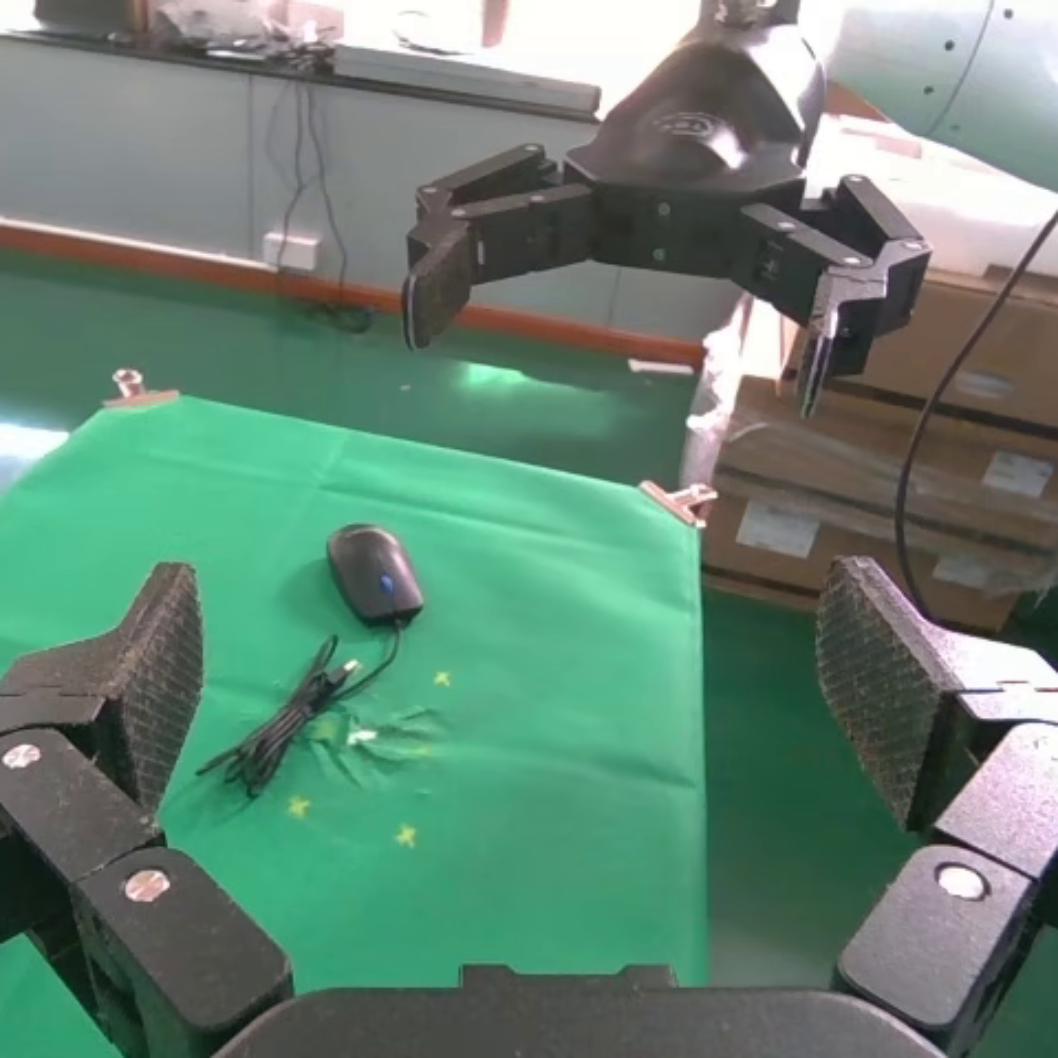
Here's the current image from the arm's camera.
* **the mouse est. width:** 2 inches
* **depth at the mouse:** 27 inches
